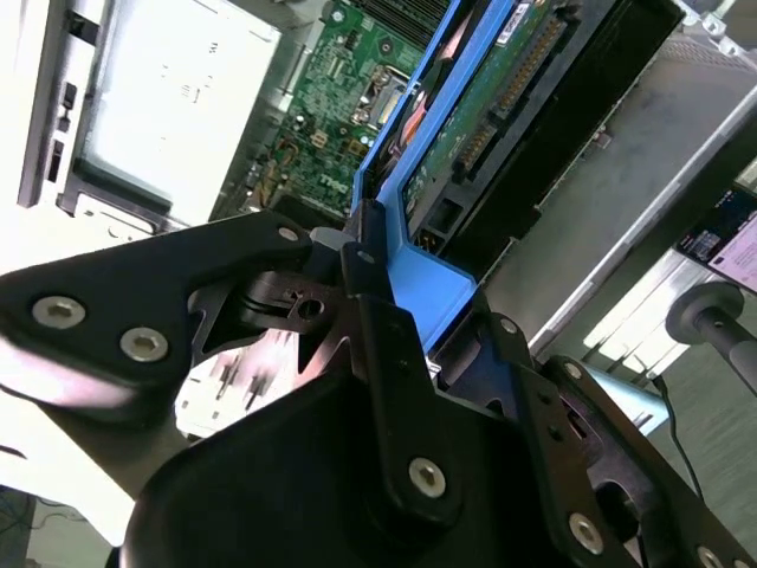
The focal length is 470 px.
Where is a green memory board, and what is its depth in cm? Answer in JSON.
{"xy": [353, 79], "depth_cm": 38.0}
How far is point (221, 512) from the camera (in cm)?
5.6
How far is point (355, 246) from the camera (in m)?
0.121
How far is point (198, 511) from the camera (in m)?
0.055
